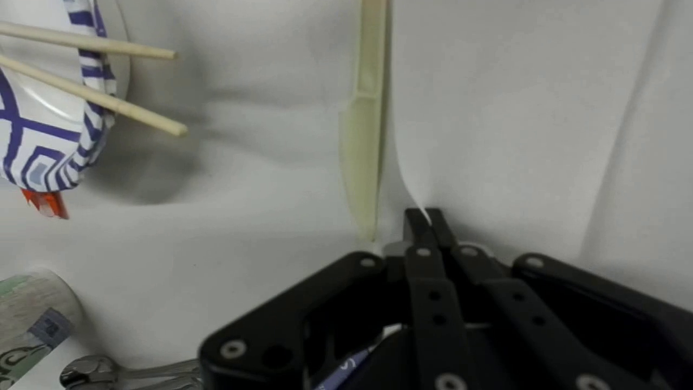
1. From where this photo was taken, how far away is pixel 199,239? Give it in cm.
around 23.2 centimetres
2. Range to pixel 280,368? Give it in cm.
around 8.7 centimetres
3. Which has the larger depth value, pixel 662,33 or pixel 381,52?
pixel 381,52
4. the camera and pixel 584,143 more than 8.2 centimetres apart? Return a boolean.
true
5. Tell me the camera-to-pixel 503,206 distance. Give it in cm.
around 15.7 centimetres
